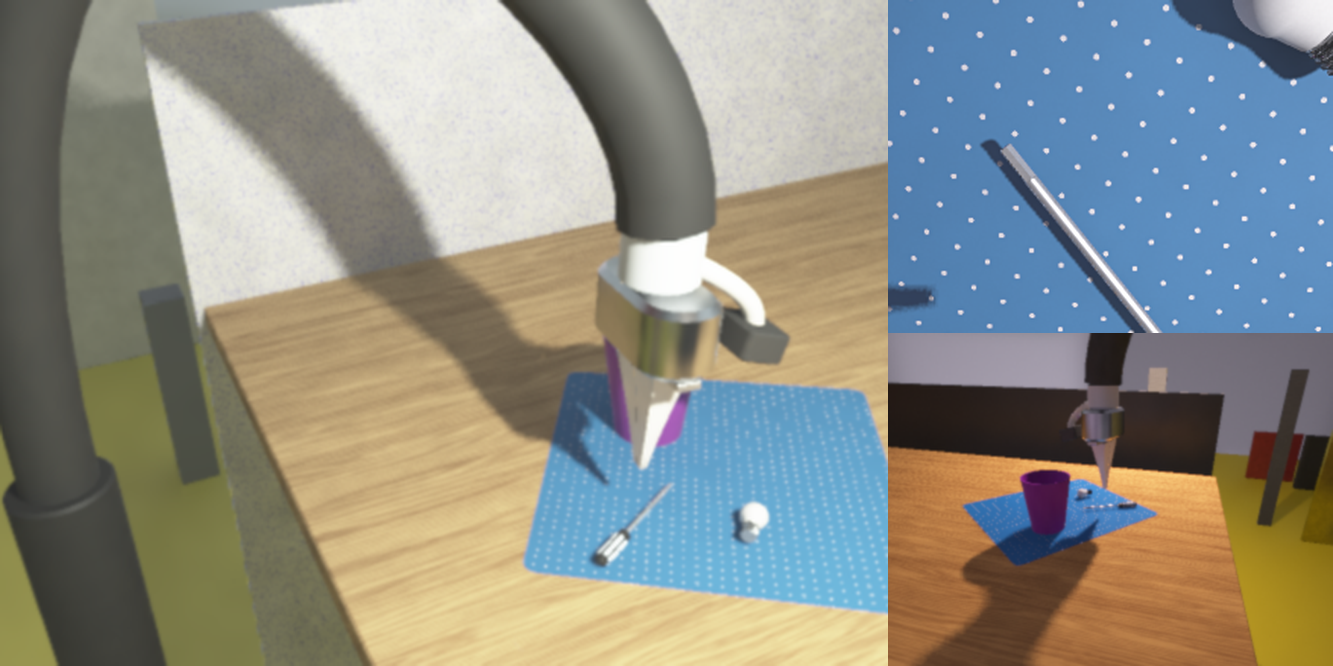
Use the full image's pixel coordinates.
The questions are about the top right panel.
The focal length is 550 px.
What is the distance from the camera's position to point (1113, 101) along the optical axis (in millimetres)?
135

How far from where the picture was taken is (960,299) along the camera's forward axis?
0.15m

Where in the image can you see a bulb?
(1302, 8)

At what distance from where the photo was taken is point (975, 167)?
0.14m

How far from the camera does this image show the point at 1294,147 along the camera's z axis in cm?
13.7

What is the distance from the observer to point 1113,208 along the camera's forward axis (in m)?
0.14
